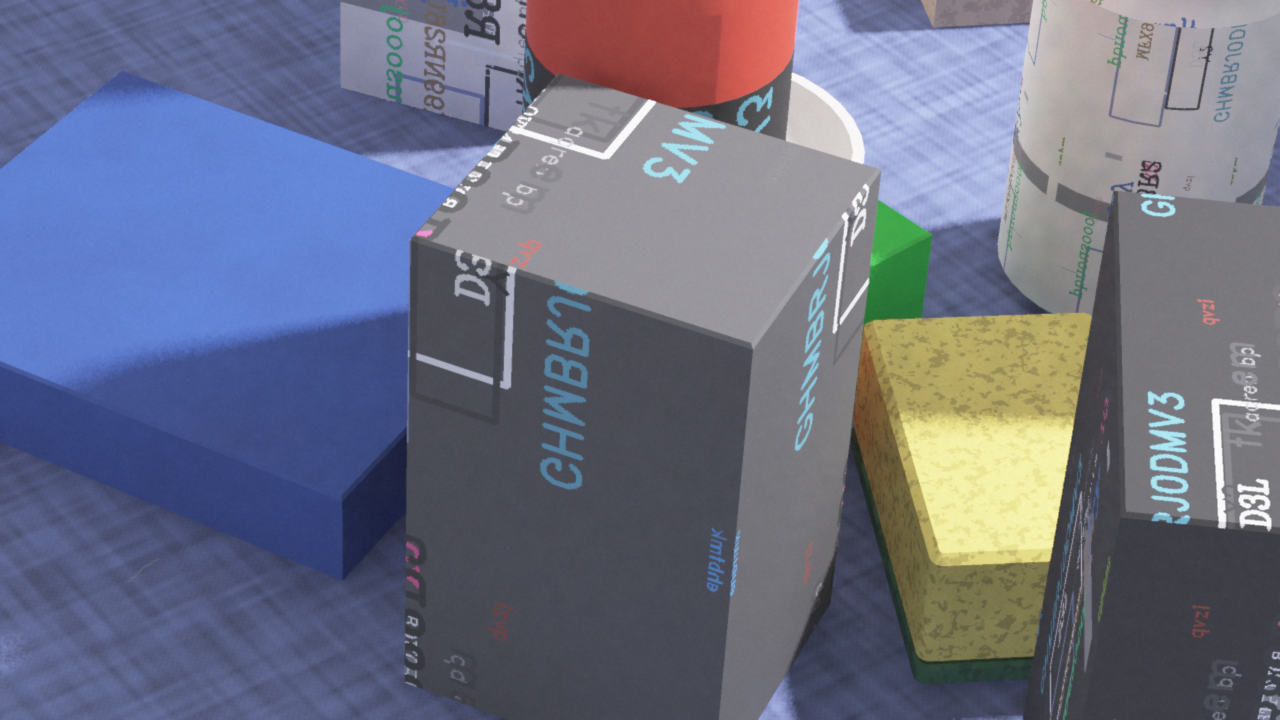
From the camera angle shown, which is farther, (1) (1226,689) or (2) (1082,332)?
(2) (1082,332)

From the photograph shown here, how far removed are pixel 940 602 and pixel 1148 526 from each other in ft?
0.55

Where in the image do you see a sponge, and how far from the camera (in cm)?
[967, 479], 74.2 cm

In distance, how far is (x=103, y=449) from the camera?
77.6 centimetres

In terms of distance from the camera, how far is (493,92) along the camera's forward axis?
0.90 m

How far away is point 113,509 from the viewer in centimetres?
77.7

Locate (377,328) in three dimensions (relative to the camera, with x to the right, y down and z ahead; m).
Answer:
(-0.063, -0.008, 0.795)

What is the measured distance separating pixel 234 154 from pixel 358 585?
14.2 cm

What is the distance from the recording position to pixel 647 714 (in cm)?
70.8

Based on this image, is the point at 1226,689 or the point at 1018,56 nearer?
the point at 1226,689

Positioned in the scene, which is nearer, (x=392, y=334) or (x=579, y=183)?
(x=579, y=183)

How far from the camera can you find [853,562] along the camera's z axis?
2.545 ft

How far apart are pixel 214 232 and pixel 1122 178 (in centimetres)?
22.4

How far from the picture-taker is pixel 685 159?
68.6 centimetres

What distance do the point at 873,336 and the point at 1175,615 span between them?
21.5 centimetres

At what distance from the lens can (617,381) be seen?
65.8 centimetres

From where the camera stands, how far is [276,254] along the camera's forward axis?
81.6cm

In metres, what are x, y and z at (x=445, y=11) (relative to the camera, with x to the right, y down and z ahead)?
(-0.052, -0.094, 0.891)
